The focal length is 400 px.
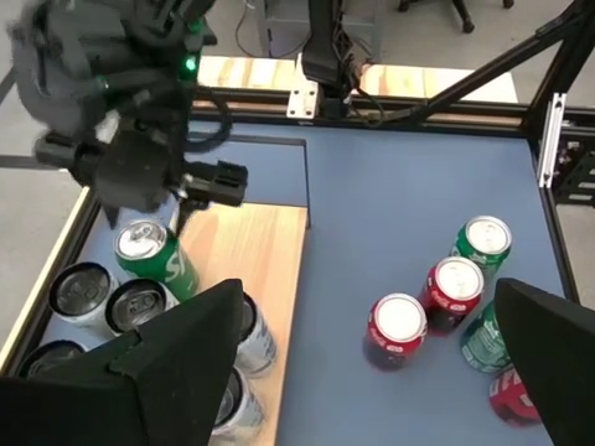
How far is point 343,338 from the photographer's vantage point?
0.539 meters

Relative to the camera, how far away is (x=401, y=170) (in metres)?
0.693

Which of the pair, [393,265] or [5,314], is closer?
[393,265]

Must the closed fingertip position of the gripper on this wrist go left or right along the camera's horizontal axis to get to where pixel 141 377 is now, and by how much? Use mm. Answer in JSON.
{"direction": "left", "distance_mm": 43}

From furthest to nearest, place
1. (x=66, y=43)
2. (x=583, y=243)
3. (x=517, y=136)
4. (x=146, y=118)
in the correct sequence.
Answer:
(x=583, y=243), (x=517, y=136), (x=146, y=118), (x=66, y=43)

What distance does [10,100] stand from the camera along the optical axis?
1901 mm

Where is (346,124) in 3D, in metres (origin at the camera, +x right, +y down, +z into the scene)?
(0.091, -0.182, 0.738)

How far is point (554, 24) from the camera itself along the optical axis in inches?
20.41

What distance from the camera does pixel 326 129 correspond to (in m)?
0.751

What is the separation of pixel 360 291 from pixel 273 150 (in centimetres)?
30.7

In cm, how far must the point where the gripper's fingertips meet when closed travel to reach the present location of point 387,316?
34.2

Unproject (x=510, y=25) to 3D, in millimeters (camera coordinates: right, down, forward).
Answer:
(1127, -1050, 2030)

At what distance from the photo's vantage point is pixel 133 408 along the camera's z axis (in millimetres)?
60

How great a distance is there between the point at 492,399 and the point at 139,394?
526 mm

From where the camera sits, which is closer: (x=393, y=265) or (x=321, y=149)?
(x=393, y=265)

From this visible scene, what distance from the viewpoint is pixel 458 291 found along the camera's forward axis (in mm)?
443

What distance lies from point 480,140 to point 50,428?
786 mm

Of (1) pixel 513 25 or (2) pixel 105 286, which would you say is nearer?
(2) pixel 105 286

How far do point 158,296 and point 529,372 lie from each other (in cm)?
34.8

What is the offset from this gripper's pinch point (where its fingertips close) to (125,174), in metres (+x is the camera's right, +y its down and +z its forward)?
(-0.165, -0.062, 0.247)

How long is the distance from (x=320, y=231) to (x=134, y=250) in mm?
283

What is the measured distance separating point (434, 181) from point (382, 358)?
32.2cm

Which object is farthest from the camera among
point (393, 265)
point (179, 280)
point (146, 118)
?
point (393, 265)

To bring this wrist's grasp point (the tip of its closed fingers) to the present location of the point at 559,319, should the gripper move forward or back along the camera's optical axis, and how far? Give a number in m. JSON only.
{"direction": "back", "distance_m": 0.033}

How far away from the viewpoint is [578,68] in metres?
0.555

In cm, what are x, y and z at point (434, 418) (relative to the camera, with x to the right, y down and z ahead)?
(16.9, 24.2, 47.9)

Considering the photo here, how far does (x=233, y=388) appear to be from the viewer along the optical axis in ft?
1.082
